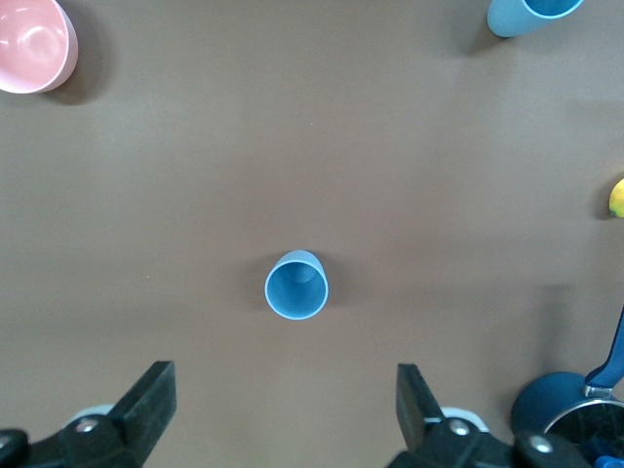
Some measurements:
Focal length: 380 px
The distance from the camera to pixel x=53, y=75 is 0.51 meters.
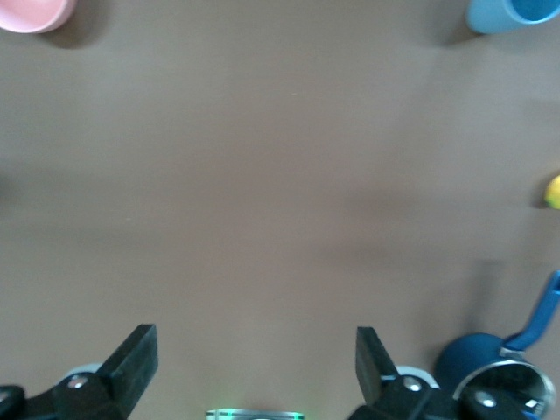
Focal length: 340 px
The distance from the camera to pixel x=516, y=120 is 0.53 meters.
